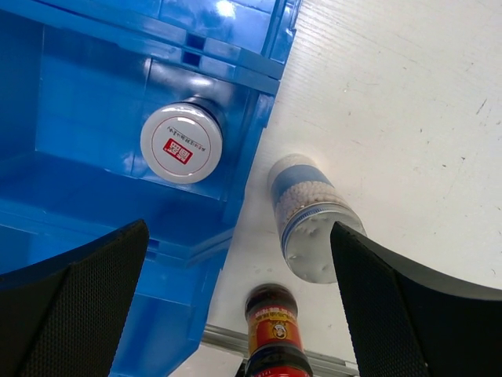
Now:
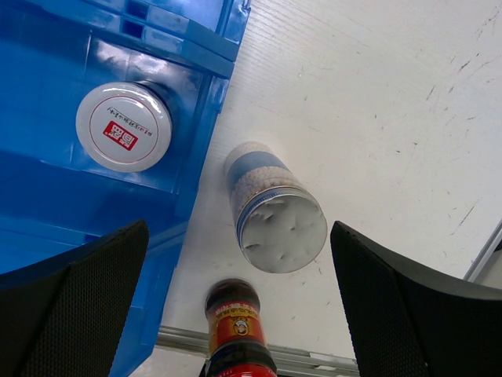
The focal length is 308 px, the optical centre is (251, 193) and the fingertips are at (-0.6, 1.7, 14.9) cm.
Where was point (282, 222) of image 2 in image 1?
[324, 236]
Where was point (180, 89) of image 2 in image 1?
[228, 103]
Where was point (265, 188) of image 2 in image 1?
[309, 204]
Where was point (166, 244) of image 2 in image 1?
[215, 248]
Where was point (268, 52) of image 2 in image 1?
[314, 69]
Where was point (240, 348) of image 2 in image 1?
[278, 351]
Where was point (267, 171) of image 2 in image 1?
[311, 186]
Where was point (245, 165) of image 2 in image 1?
[290, 178]
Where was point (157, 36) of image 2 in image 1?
[212, 64]
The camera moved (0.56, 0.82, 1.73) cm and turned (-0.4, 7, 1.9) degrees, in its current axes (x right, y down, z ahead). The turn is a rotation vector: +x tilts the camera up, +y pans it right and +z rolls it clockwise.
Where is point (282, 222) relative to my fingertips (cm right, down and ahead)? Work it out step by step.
Match in image 1: (324, 236)
Lens distortion: small
Corrected for the turn = (324, 236) rotated by (0.4, -7, -1.9) degrees = (286, 231)
Parallax in y = 231 - 222 = 9 px, too small to triangulate
Depth by eye ≈ 19.0 cm
Right of the camera = (x - centre x) × depth / focal length = (282 - 251) × 19.0 / 308 = 1.9 cm
Down from the camera = (y - centre y) × depth / focal length = (222 - 193) × 19.0 / 308 = 1.8 cm
Offset = (right, down, depth) - fingertips = (1.9, 1.8, 19.0) - (-0.6, 1.7, 14.9) = (2.5, 0.1, 4.1) cm
Would the fingertips close on that exact spot? no
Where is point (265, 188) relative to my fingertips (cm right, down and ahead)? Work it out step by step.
Match in image 1: (309, 204)
Lens distortion: small
Corrected for the turn = (309, 204) rotated by (0.4, -7, -1.9) degrees = (271, 200)
Parallax in y = 200 - 188 = 12 px
Pixels from centre = 200 - 193 = 7 px
Depth = (focal length × move down - pixels from centre × move ahead) / parallax = (308 × 0.82 - 7 × 1.73) / 12 = (252.56 - 12.11) / 12 = 240.45 / 12 = 20.0 cm
Right of the camera = (x - centre x) × depth / focal length = (265 - 251) × 20.0 / 308 = 0.9 cm
Down from the camera = (y - centre y) × depth / focal length = (188 - 193) × 20.0 / 308 = -0.3 cm
Offset = (right, down, depth) - fingertips = (0.9, -0.3, 20.0) - (-0.6, 1.7, 14.9) = (1.5, -2.0, 5.1) cm
Would the fingertips close on that exact spot? no
